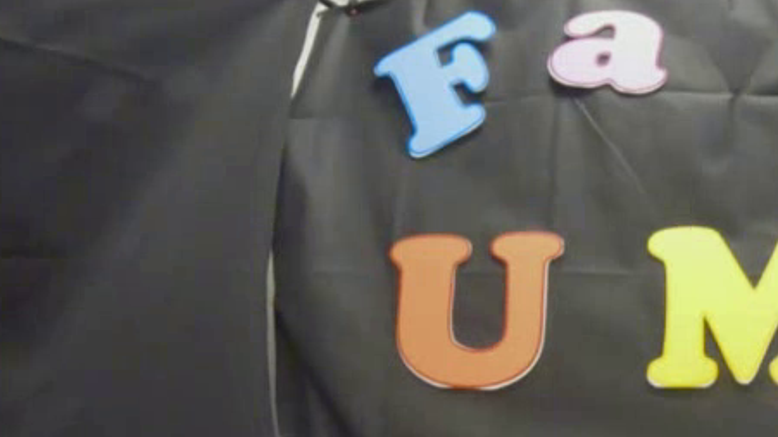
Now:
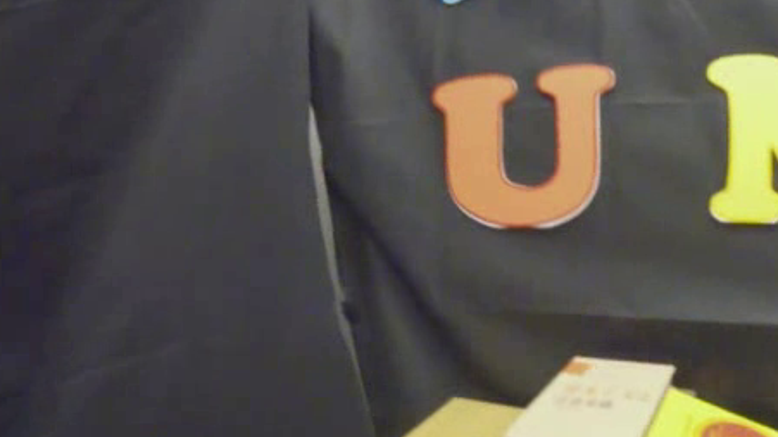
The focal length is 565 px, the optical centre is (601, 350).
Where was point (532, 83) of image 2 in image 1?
[486, 247]
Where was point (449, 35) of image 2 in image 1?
[412, 189]
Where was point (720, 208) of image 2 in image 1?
[656, 374]
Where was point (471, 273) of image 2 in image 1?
[414, 430]
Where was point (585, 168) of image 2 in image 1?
[531, 334]
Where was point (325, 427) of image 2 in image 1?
out of view
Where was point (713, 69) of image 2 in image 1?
[653, 241]
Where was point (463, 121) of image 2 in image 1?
[417, 280]
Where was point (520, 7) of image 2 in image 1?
[480, 168]
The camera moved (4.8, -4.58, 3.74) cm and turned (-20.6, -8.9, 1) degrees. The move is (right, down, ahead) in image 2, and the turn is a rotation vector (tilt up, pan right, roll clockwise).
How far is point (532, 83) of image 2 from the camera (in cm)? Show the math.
Match in image 1: (486, 247)
Lens distortion: too large to triangulate
Depth by eye ≈ 84.6 cm
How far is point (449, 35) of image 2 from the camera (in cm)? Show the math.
Match in image 1: (412, 189)
Lens distortion: too large to triangulate
Depth by eye ≈ 85.0 cm
